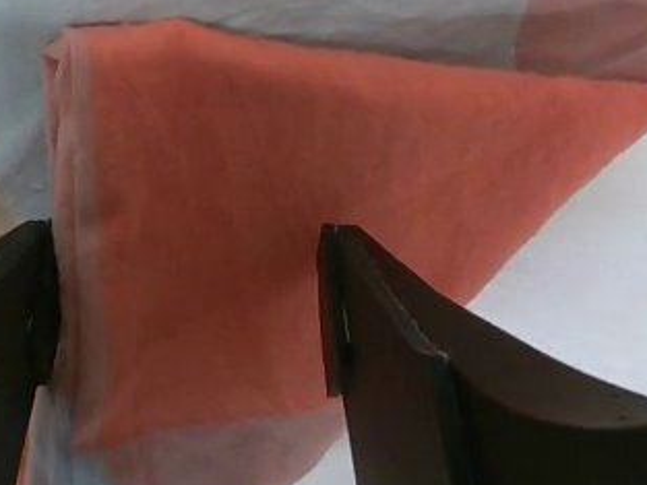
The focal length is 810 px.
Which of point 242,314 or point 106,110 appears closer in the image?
point 106,110

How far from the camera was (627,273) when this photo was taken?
0.616 feet

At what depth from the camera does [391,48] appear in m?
0.140

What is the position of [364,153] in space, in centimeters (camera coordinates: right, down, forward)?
(0.7, -1.5, 13.6)

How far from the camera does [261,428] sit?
5.70 inches

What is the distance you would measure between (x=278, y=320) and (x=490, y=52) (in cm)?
6.2

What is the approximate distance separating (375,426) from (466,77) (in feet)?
0.205

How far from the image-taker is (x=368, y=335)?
114mm

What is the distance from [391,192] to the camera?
14.1 centimetres

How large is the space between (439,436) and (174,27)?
0.238 ft

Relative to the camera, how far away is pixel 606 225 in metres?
0.183

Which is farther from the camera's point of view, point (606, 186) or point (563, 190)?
point (606, 186)

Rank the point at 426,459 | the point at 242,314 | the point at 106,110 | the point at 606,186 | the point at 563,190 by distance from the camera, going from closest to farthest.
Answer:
the point at 426,459
the point at 106,110
the point at 242,314
the point at 563,190
the point at 606,186

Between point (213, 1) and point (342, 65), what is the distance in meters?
0.023

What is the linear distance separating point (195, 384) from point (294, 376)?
0.72 inches

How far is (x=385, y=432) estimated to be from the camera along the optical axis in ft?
0.345

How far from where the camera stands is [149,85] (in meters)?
0.117

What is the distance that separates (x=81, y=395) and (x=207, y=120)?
0.156 feet

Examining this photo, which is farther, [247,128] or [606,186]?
[606,186]

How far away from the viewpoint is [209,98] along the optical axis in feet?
0.399

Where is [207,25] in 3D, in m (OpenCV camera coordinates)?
(-0.018, -0.034, 0.125)

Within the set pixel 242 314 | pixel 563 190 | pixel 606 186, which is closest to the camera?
pixel 242 314

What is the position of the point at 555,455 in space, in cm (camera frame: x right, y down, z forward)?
(1.4, 1.3, 5.3)
